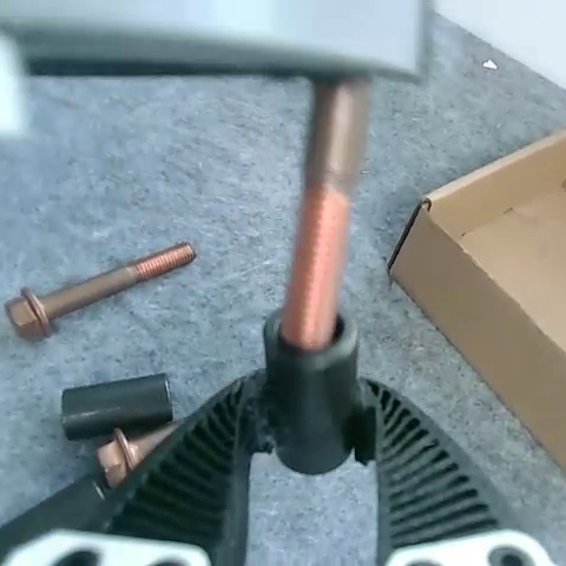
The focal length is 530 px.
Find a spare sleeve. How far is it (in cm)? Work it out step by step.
Position in the image: (117, 405)
Edge pixels: (111, 381), (119, 427)
Span in pixels = sqrt((119 - 111)^2 + (427 - 381)^2) = 47 px
Physical span: about 1.6 cm
Depth = focal length * physical span / span in pixels = 530 * 1.6 / 47 = 18.0 cm
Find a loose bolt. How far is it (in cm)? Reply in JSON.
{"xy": [96, 287], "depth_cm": 20.9}
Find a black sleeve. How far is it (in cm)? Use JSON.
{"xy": [310, 377], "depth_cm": 9.7}
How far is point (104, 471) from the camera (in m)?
0.172
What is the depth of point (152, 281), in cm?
22.7
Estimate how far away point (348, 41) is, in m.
0.074
